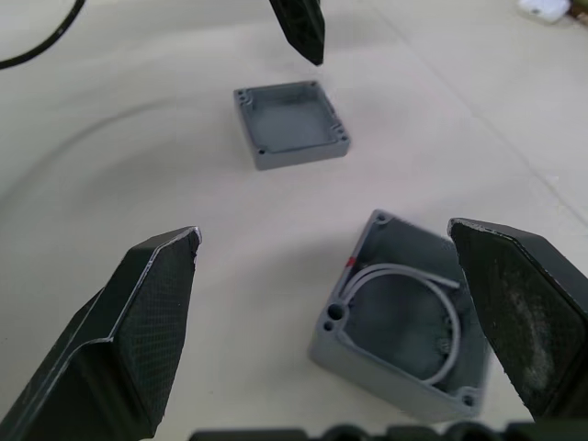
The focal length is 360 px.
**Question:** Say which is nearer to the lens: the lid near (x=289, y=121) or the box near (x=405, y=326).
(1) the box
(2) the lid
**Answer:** (1) the box

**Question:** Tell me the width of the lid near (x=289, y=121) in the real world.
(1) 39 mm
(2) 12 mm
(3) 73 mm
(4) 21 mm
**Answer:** (3) 73 mm

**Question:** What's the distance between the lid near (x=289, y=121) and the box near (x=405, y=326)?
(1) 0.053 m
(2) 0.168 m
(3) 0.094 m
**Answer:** (2) 0.168 m

